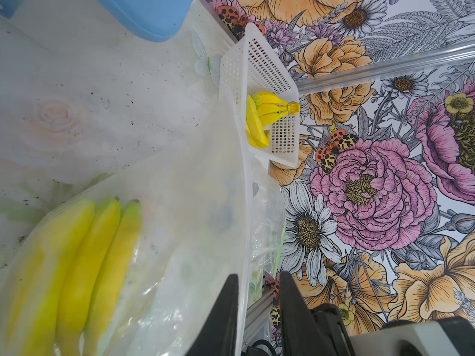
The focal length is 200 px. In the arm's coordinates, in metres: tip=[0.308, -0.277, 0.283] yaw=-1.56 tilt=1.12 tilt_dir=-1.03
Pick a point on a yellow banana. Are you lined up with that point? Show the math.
Yellow banana: pixel (58, 235)
Going straight down, the gripper lands at: (67, 223)
Offset right in the picture: about -0.006 m
Offset up in the picture: about -0.010 m
Picture right, in the arm's axes = (cos(yaw), sin(yaw)) = (cos(-1.56), sin(-1.56)) = (0.011, -1.000)
Picture up, in the arm's axes = (-sin(yaw), cos(yaw)) = (1.000, 0.011)
Move = offset right * picture right + offset up * picture up = -0.006 * (0.011, -1.000) + (-0.010) * (1.000, 0.011) = (-0.010, 0.006) m
New position = tip + move = (0.308, -0.277) + (-0.010, 0.006) = (0.298, -0.271) m
Length of the move = sqrt((-0.010)^2 + 0.006^2) = 0.012 m
Lined up (within 0.02 m)? 0.012 < 0.02, so yes
